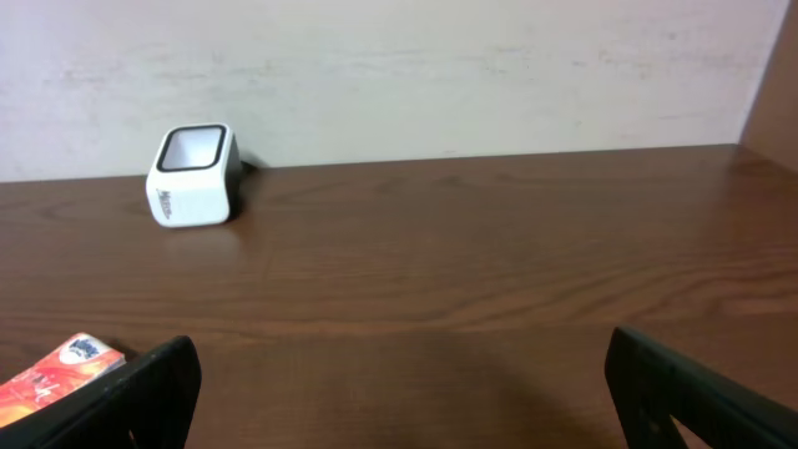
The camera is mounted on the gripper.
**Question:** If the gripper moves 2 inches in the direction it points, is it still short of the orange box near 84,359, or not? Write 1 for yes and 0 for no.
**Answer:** 1

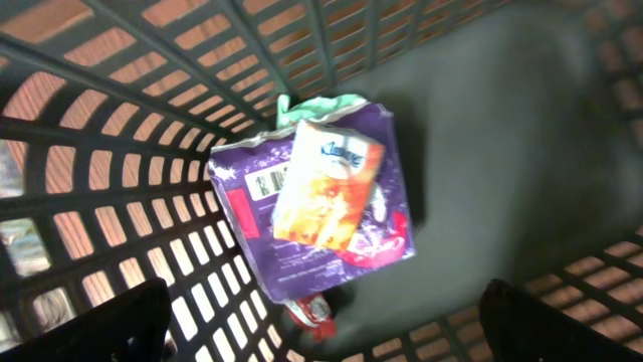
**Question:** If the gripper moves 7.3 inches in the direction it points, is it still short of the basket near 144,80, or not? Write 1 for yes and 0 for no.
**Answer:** 0

